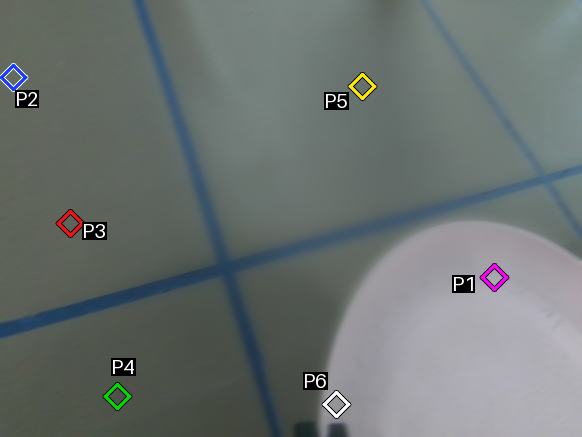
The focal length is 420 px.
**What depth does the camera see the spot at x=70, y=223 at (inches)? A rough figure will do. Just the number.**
12

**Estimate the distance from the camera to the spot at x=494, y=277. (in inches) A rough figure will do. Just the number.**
10

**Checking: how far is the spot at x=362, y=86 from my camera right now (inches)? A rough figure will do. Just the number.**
19

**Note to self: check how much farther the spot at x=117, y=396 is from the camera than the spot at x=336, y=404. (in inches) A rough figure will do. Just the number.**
4

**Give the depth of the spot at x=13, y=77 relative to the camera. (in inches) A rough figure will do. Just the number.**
14

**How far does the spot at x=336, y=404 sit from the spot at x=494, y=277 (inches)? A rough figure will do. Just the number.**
5

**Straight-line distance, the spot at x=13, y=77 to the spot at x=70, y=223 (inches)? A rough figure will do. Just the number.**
6

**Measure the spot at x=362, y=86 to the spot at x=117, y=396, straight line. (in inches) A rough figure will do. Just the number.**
15

